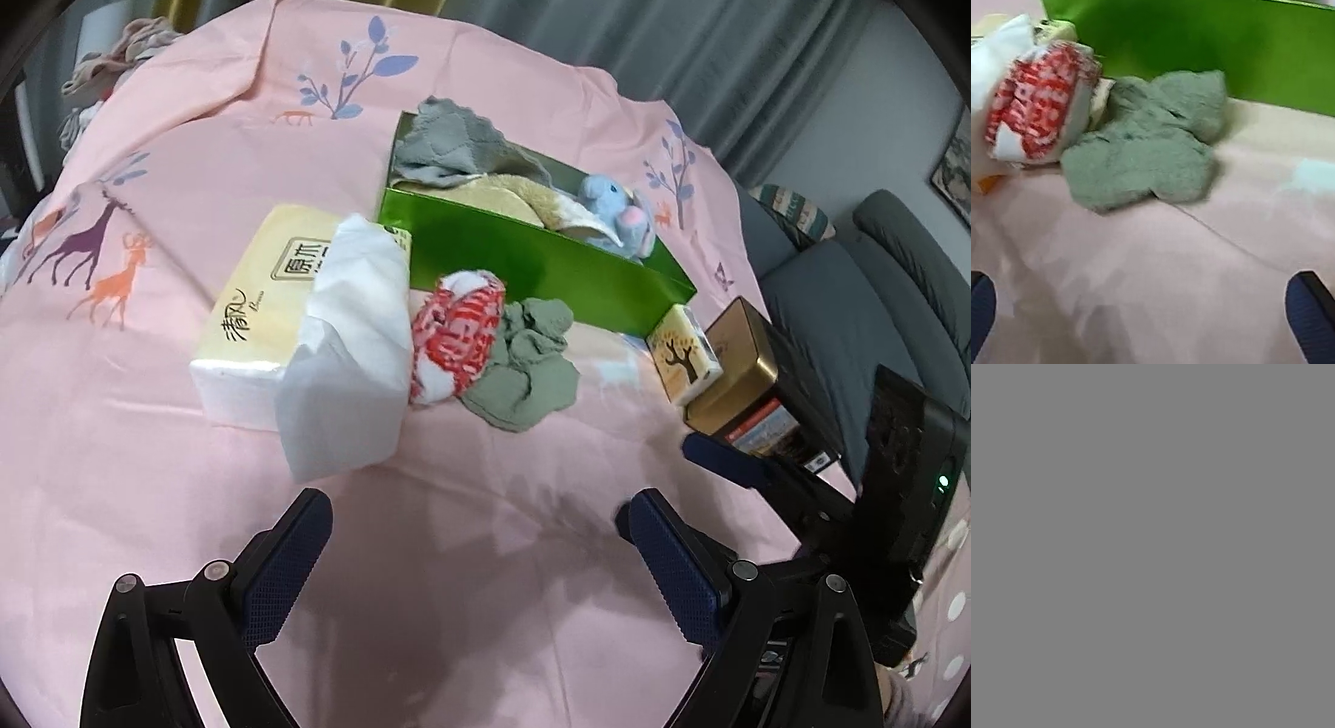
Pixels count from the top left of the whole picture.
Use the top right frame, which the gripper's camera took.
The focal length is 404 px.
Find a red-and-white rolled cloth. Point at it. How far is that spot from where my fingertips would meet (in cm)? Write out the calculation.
Where the fingertips would meet: pixel (1150, 278), depth ≈ 12.9 cm
Red-and-white rolled cloth: pixel (1039, 106), depth ≈ 19.0 cm
Forward = object depth - fingertip depth = 19.0 - 12.9 = 6.1 cm
Right of the fingertips ≈ -5.3 cm
Down from the fingertips ≈ -6.6 cm
Total distance = √(forward² + right² + down²) = √(6.1² + (-5.3)² + (-6.6)²) = 10.4 cm
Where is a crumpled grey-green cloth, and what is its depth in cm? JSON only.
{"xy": [1144, 152], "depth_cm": 18.8}
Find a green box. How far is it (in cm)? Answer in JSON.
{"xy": [1250, 47], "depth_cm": 21.2}
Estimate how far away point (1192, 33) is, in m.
0.22
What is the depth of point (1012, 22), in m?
0.24
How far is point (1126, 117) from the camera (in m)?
0.21
